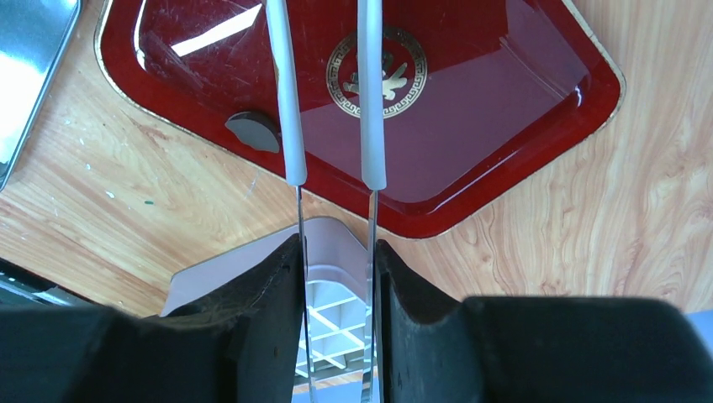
the spot at pixel (x=224, y=69) vs the spot at pixel (x=76, y=154), which is further away
(A) the spot at pixel (x=224, y=69)
(B) the spot at pixel (x=76, y=154)
(B) the spot at pixel (x=76, y=154)
the spot at pixel (x=120, y=164) vs the spot at pixel (x=206, y=129), which is further away
(A) the spot at pixel (x=206, y=129)
(B) the spot at pixel (x=120, y=164)
(B) the spot at pixel (x=120, y=164)
Find the real distance, not the image one, between the spot at pixel (x=494, y=120) and the spot at pixel (x=224, y=69).
(A) 161 millimeters
(B) 78 millimeters
(A) 161 millimeters
From where this photo was taken, how far away is the spot at pixel (x=518, y=157)?
(A) 353 millimeters
(B) 247 millimeters
(C) 717 millimeters
(D) 503 millimeters
(B) 247 millimeters
For this image, determine the depth of the spot at pixel (x=534, y=164).
(A) 114 millimeters
(B) 247 millimeters
(C) 535 millimeters
(D) 1159 millimeters
(B) 247 millimeters
What is the depth value of the spot at pixel (x=494, y=120)?
(A) 224 millimeters
(B) 143 millimeters
(A) 224 millimeters
